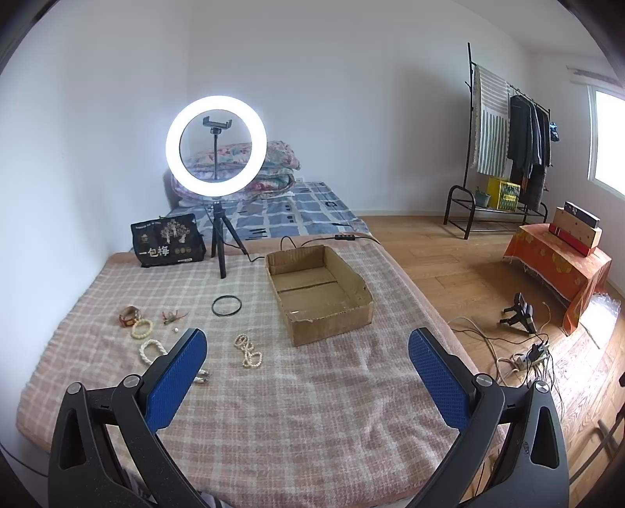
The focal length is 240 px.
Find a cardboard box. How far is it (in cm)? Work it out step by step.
Location: (324, 300)
Endpoints: (278, 302), (359, 276)
Size in the image = √((359 - 278)² + (302 - 276)²) = 85 px
Actual size ≈ 18.5 cm
Depth = focal length × actual size / size in the image = 240 × 18.5 / 85 = 52.2 cm
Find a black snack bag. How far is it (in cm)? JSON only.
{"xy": [168, 240], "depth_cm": 64.1}
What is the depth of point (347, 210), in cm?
114.4
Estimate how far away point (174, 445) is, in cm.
22.7
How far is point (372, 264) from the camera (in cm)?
65.5
